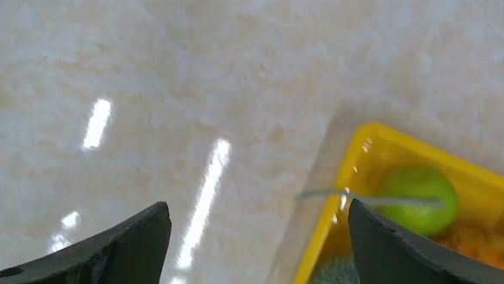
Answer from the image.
How far are you from the yellow tray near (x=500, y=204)? Measure from the fingertips. Give it in metres.
Estimated at 0.343 m.
